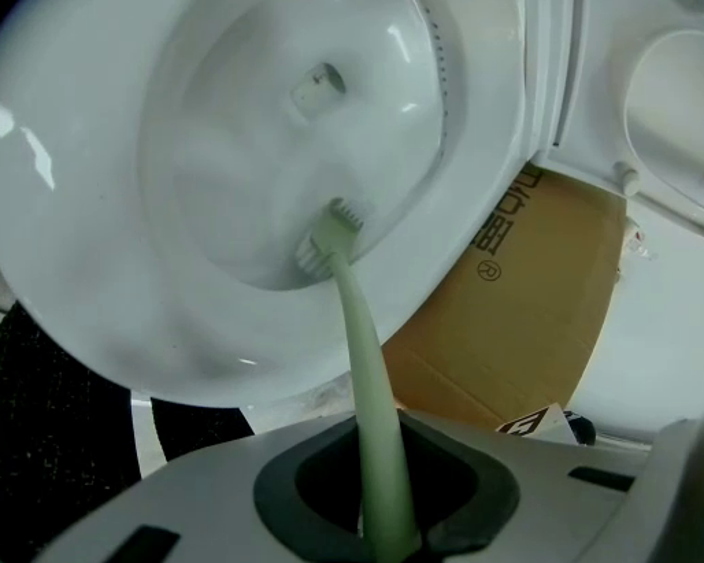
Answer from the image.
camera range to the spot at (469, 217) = 0.238 m
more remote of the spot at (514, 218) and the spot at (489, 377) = the spot at (514, 218)
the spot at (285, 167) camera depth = 0.282 m
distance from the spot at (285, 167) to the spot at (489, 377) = 0.408 m
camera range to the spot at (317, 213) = 0.288 m
